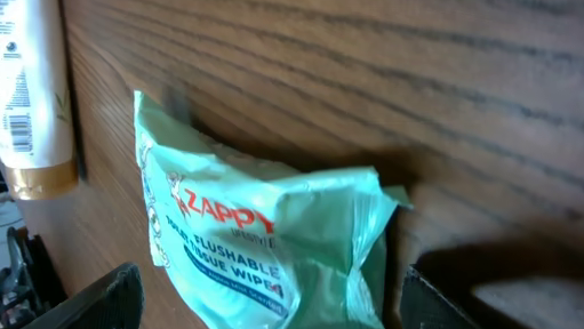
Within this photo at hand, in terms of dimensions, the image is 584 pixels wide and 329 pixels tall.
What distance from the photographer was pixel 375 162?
0.10 m

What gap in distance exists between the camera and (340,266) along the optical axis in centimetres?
9.8

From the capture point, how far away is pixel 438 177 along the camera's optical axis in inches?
3.44

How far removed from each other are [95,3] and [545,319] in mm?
236

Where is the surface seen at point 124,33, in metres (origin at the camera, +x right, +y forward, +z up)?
(-0.086, 0.182, 0.067)

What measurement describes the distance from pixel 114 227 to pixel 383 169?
22.8 centimetres

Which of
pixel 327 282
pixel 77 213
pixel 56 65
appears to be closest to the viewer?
pixel 327 282

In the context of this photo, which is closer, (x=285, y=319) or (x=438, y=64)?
(x=438, y=64)

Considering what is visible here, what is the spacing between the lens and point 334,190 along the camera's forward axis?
0.304ft

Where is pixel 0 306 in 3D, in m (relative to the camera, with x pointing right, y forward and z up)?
(-0.344, 0.423, -0.168)

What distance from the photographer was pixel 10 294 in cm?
44.7

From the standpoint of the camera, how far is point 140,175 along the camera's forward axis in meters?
0.21

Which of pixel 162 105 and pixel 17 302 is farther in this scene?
pixel 17 302

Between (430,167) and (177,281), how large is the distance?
0.09m

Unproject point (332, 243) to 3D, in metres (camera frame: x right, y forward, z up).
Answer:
(0.010, 0.097, -0.020)

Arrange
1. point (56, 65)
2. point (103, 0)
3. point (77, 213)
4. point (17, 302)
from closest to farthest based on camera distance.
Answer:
point (103, 0)
point (56, 65)
point (77, 213)
point (17, 302)

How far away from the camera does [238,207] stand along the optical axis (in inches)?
4.02

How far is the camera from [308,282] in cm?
9.9

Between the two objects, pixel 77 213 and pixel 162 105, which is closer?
pixel 162 105

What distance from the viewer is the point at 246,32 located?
120mm

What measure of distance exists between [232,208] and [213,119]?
0.173 feet

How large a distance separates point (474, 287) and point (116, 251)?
25.5cm

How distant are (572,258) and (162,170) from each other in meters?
0.11
